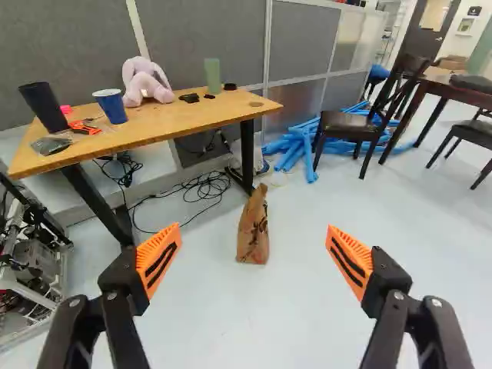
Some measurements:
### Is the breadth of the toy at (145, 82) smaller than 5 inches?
No.

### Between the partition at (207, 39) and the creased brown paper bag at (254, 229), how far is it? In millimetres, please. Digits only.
1171

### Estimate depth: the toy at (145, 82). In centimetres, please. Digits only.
89.3

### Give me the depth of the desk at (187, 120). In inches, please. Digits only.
30.8

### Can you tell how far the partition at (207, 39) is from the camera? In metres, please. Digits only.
1.112

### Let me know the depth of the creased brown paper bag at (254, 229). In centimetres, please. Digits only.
89.8

